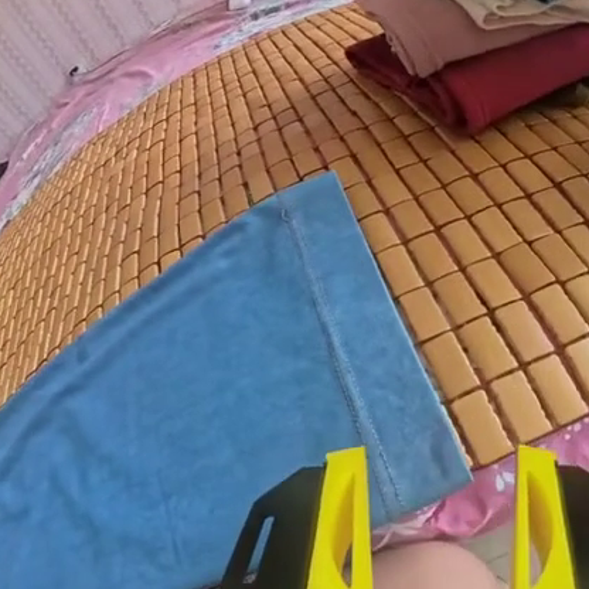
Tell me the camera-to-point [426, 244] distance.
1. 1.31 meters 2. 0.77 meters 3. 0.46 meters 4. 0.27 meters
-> 4
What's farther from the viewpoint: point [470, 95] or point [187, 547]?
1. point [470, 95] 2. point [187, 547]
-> 1
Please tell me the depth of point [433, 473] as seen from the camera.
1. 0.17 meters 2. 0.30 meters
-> 1
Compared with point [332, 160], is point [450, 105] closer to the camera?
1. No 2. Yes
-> 2
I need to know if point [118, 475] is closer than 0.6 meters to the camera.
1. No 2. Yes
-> 2
